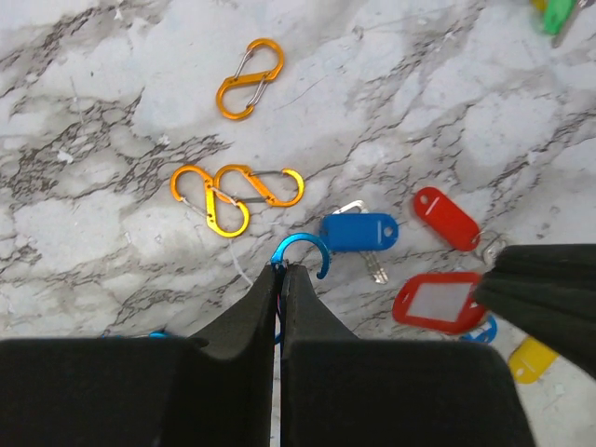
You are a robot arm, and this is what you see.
Prompt: Suppose a light puff of air blows the blue clip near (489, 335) slightly toward the camera's right. Do the blue clip and the blue tag near (350, 232) end up further apart or closer together?
Response: further apart

Prompt: If this photo were flipped vertically, top to bottom, would the blue tag near (350, 232) be on the left or right side of the blue clip?
Response: left

